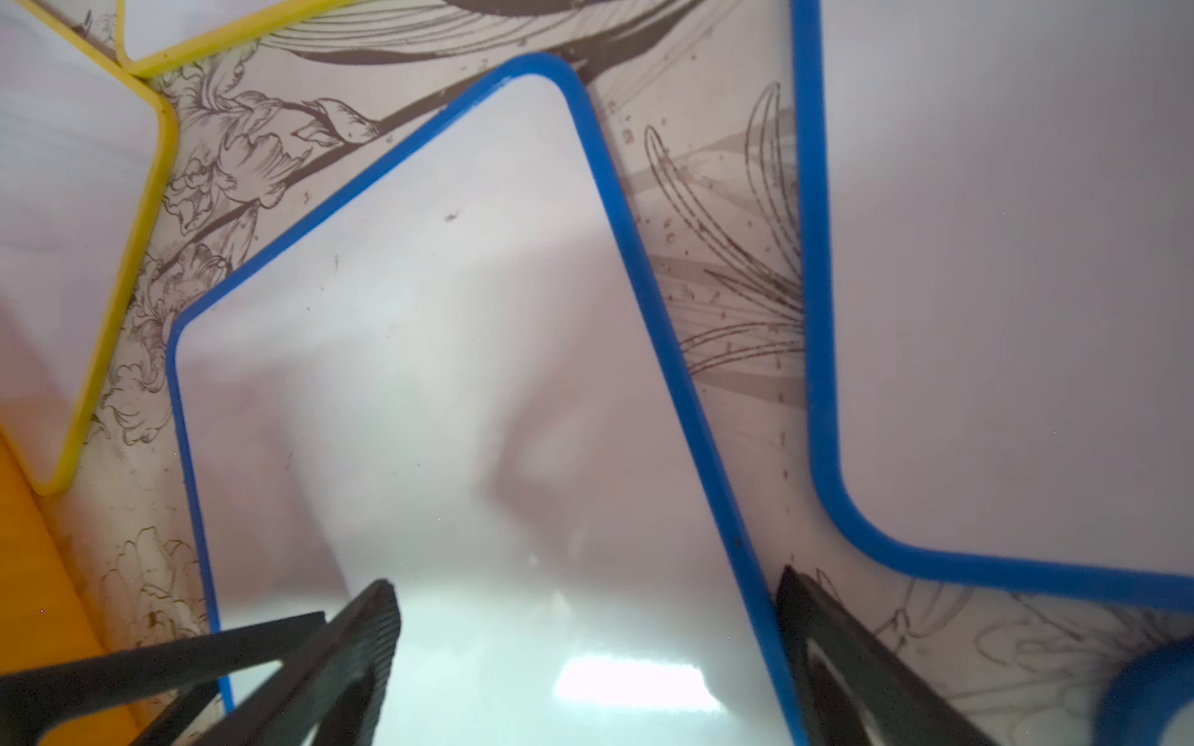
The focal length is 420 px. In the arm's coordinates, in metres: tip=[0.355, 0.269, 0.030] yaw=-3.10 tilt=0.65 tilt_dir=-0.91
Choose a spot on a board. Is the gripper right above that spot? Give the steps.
Board: at (441, 421)
Going straight down, the gripper lands at: (619, 571)
Gap right in the image ~ -0.060 m
Gap up in the image ~ 0.037 m
Image right, in the arm's axes = (cos(yaw), sin(yaw)) = (cos(-3.10), sin(-3.10)) = (-0.999, -0.042)
Image up, in the arm's axes = (-sin(yaw), cos(yaw)) = (0.042, -0.999)
Move = gap right * image right + gap up * image up = -0.060 * (-0.999, -0.042) + 0.037 * (0.042, -0.999) = (0.061, -0.034) m
Goal = tip + move = (0.355, 0.269) + (0.061, -0.034) = (0.416, 0.235) m
Length of the move = sqrt(0.061**2 + (-0.034)**2) = 0.070 m
Lined up (within 0.02 m)? 0.070 >= 0.02, so no
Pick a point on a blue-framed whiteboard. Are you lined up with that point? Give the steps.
Blue-framed whiteboard: at (992, 125)
Going straight down, the gripper lands at: (619, 571)
Gap right in the image ~ 0.081 m
Gap up in the image ~ 0.098 m
Image right, in the arm's axes = (cos(yaw), sin(yaw)) = (cos(-3.10), sin(-3.10)) = (-0.999, -0.042)
Image up, in the arm's axes = (-sin(yaw), cos(yaw)) = (0.042, -0.999)
Move = gap right * image right + gap up * image up = 0.081 * (-0.999, -0.042) + 0.098 * (0.042, -0.999) = (-0.077, -0.101) m
Goal = tip + move = (0.355, 0.269) + (-0.077, -0.101) = (0.278, 0.168) m
Length of the move = sqrt((-0.077)**2 + (-0.101)**2) = 0.127 m
Lined up (within 0.02 m)? 0.127 >= 0.02, so no
